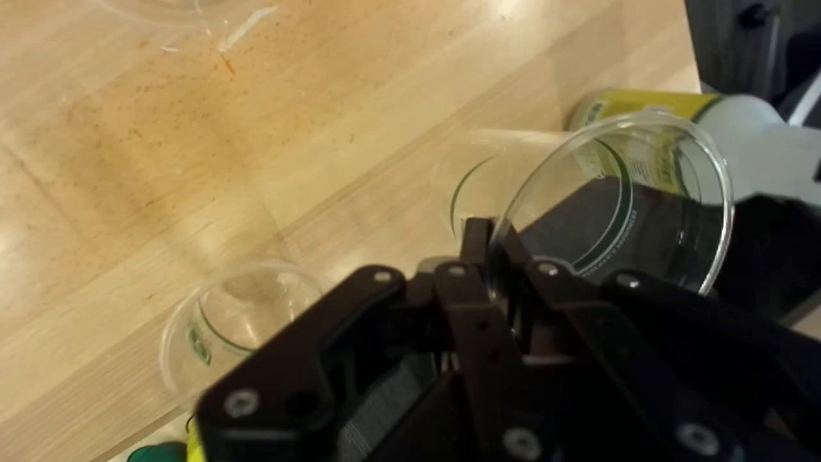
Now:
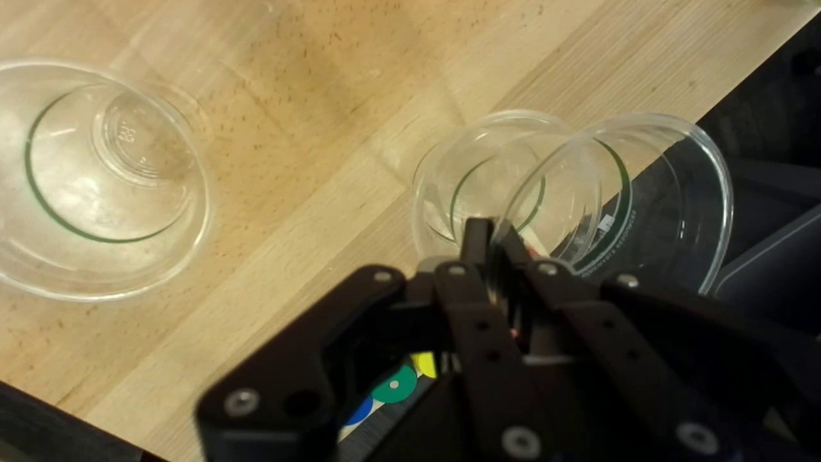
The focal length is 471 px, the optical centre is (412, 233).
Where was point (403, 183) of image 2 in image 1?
[203, 277]
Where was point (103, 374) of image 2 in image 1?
out of view
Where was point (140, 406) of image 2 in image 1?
out of view
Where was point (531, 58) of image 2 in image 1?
[341, 178]
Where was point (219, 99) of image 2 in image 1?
out of view
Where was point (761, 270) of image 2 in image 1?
hidden
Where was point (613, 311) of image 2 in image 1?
on the gripper
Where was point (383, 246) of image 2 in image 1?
[172, 337]
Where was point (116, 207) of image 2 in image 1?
out of view
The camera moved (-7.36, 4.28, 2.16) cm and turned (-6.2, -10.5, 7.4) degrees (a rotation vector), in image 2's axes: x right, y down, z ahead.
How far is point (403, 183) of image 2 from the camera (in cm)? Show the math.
Match in image 1: (203, 277)
Lens distortion: small
Corrected for the turn = (203, 277) rotated by (6.2, 10.5, -7.4) degrees = (304, 244)
Disparity in x = 304 − 403 = -99 px
Pixels from centre = 304 − 412 = -108 px
Depth = (focal length × move right − pixels from centre × move ahead) ÷ disparity = (471 × (-7.36) − (-108) × 2.16) ÷ (-99) = (-3466.56 − (-233.28)) ÷ (-99) = -3233.28 ÷ (-99) = 32.7 cm
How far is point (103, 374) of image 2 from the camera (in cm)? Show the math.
Match in image 1: out of view, so can't triangulate
Estimated depth ≈ 32.0 cm
